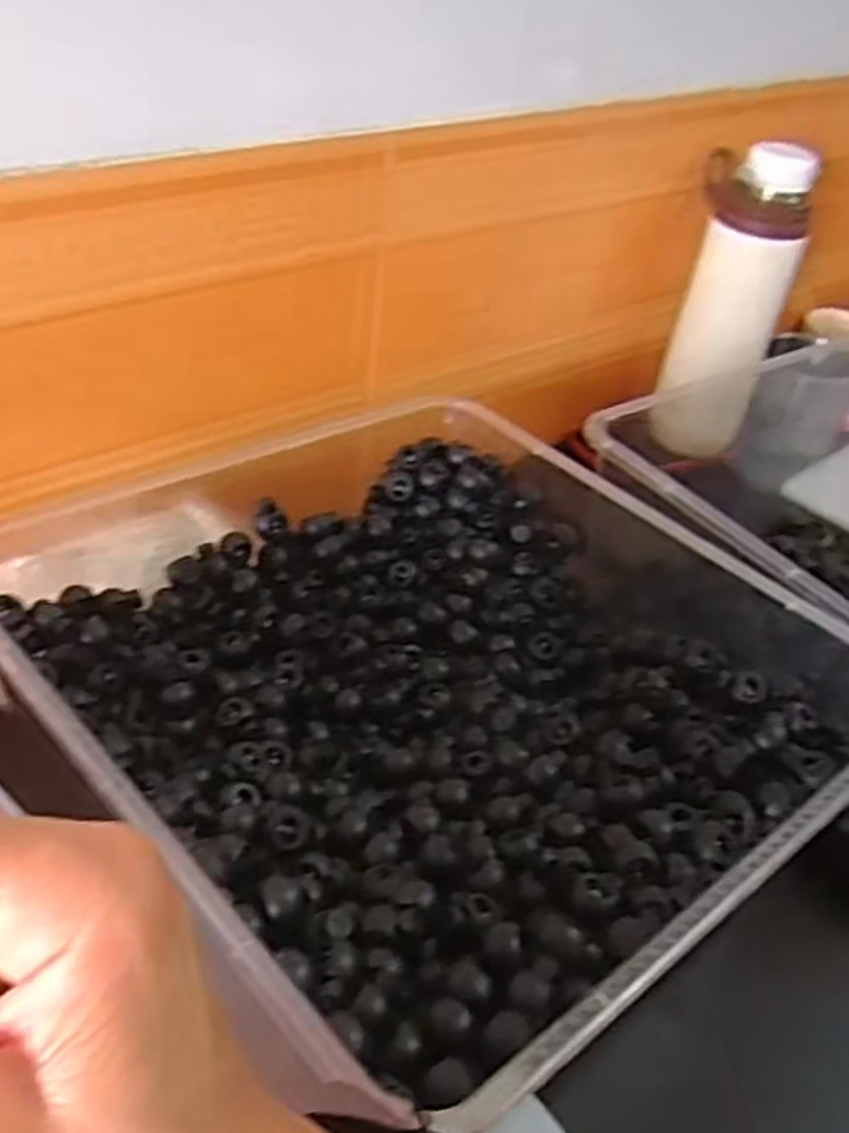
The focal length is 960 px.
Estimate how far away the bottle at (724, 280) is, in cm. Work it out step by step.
Edge pixels: (772, 140), (698, 458)
Physical size: about 24.2 cm
Size in the image = sqrt((772 - 698)^2 + (458 - 140)^2) = 326 px
Distance from the camera = focal length * physical size / size in the image = 960 * 24.2 / 326 = 71.3 cm
